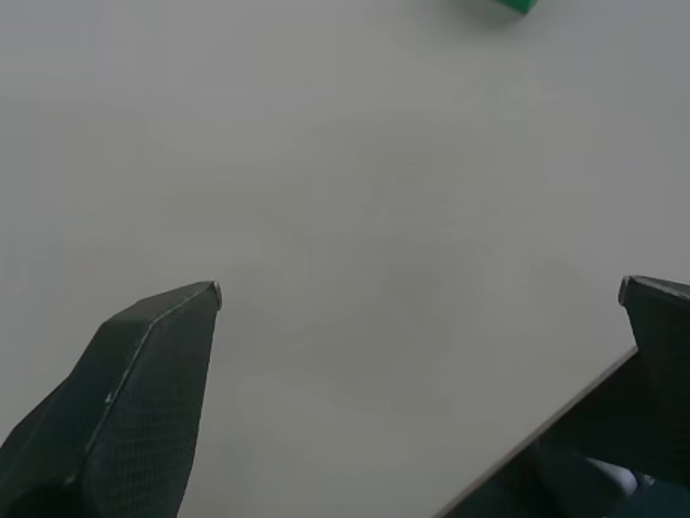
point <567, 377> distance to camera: 13 centimeters
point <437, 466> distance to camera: 12 centimeters
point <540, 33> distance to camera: 17 centimeters
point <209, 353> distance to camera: 9 centimeters
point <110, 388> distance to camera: 6 centimeters
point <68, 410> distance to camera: 6 centimeters
